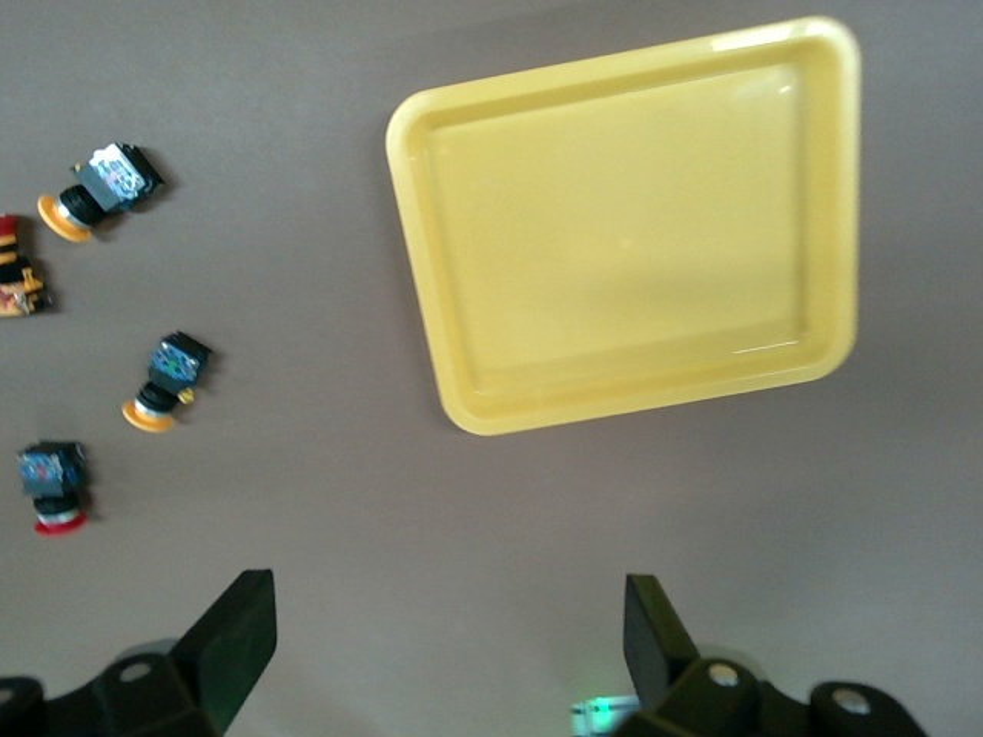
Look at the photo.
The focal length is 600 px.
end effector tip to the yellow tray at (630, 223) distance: 14.5 inches
